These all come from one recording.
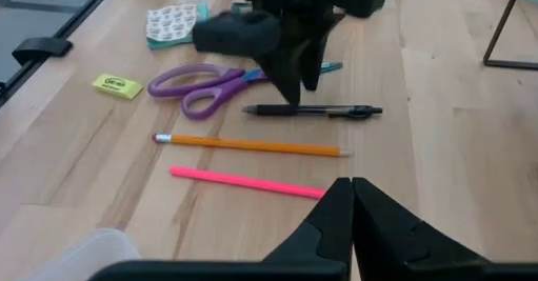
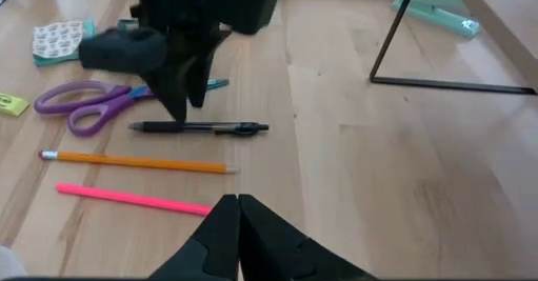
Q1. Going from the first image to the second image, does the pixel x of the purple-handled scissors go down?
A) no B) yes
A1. B)

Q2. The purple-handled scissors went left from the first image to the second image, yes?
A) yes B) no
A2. A)

